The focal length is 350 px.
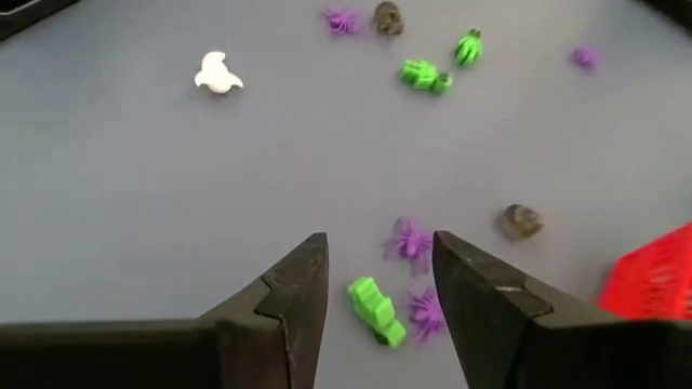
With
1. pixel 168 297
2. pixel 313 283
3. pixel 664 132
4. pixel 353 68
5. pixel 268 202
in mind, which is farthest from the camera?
pixel 664 132

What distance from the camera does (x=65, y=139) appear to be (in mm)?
167

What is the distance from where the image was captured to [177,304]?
0.152m

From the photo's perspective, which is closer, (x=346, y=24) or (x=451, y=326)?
(x=451, y=326)

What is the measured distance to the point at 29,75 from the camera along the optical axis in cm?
17.5

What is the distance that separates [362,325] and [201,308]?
7.5cm

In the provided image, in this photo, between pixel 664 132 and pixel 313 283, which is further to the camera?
pixel 664 132

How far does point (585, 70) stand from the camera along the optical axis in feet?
0.996

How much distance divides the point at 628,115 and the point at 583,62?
5.9 centimetres

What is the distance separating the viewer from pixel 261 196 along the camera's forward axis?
0.596 feet

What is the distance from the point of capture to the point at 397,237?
0.633ft

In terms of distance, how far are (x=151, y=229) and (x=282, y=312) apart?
0.128m

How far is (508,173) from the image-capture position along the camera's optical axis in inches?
9.19

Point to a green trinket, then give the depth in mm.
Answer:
(376, 308), 158 mm

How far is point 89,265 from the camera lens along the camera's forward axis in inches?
5.86

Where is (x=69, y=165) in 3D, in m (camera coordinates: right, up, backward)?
(-0.128, 0.013, -0.163)

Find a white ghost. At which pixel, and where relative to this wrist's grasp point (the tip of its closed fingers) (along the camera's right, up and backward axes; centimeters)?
(217, 74), offset (-8.0, 8.4, -8.3)

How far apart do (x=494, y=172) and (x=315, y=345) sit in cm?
18.5

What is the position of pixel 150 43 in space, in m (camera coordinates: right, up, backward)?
(-0.111, 0.086, -0.200)
